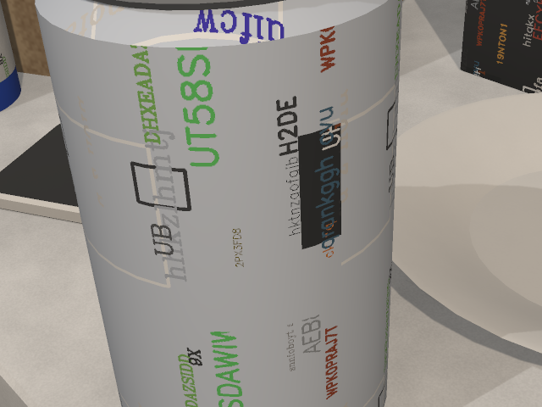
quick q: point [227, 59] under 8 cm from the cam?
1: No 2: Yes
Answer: 1: No
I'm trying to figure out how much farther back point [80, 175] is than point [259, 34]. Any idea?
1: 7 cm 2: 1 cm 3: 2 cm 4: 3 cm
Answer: 4: 3 cm
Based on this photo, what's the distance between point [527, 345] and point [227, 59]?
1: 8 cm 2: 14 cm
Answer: 2: 14 cm
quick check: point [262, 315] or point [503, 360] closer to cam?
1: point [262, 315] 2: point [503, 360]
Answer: 1: point [262, 315]
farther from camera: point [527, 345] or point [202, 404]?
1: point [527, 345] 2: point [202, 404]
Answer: 1: point [527, 345]
